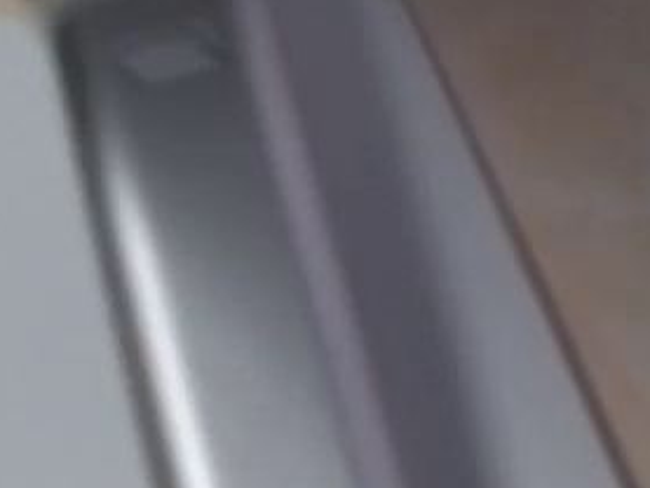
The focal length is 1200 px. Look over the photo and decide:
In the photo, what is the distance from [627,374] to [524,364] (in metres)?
0.01

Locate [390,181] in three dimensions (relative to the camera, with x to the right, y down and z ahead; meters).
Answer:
(0.008, -0.008, 0.150)

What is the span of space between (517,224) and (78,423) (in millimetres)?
58

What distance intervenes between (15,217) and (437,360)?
57 millimetres

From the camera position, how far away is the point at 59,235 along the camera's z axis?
0.483 feet

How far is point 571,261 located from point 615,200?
0.01 metres

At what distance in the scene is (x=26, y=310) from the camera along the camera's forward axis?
0.14 m

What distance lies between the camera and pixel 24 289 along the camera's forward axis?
142mm

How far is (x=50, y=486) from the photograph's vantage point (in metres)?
0.12

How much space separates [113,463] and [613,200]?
0.226ft

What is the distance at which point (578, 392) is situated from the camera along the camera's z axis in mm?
132

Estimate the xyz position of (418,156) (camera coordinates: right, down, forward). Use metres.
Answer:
(0.012, -0.011, 0.153)

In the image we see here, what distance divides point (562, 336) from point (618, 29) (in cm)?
5.3

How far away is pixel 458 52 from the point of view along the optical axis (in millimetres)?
164

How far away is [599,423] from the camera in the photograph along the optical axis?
5.08 inches

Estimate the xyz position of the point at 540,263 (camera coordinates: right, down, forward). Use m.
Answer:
(0.026, 0.002, 0.142)

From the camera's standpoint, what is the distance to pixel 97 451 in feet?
0.42

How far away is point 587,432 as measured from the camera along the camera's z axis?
12.8cm
